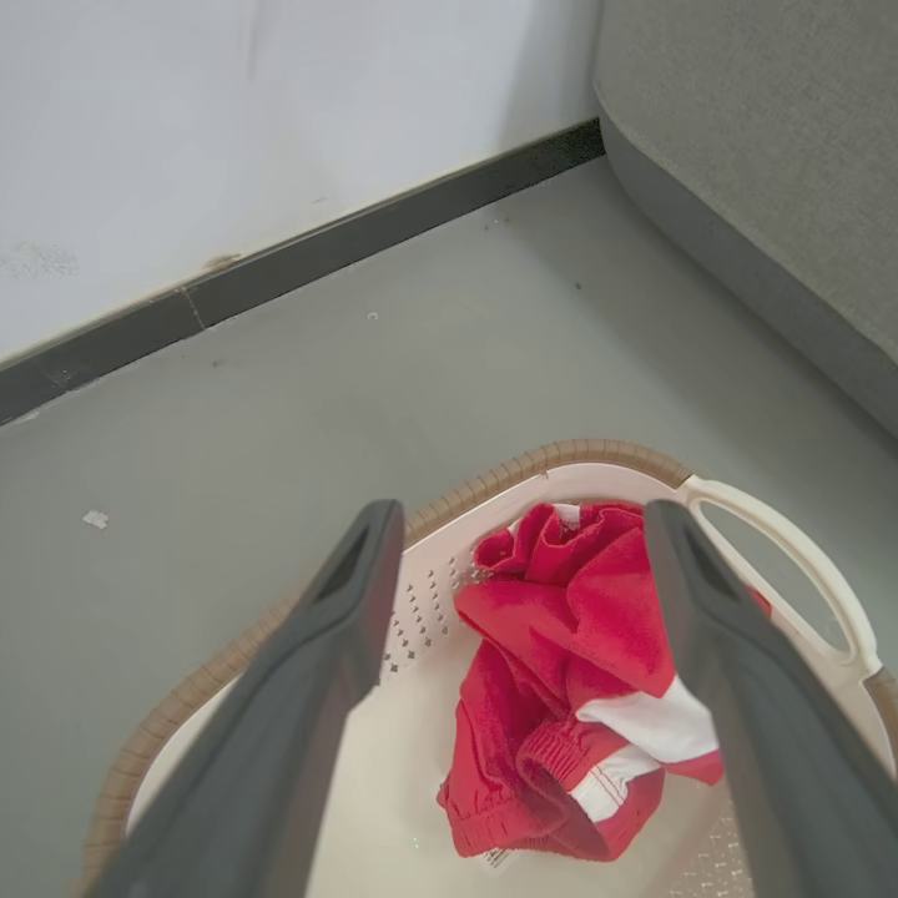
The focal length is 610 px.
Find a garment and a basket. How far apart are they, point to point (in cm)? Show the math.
Garment: at (580, 715), depth ≈ 26.8 cm
Basket: at (386, 856), depth ≈ 33.3 cm
Offset across the image ≈ 15.0 cm
Depth offset = 33.3 − 26.8 = 6.5 cm
Distance = √(offset across the image² + depth offset²) = √(15.0² + 6.5²) = 16.3 cm
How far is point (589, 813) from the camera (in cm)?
26.1
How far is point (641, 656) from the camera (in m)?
0.253
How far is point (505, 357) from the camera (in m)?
0.519
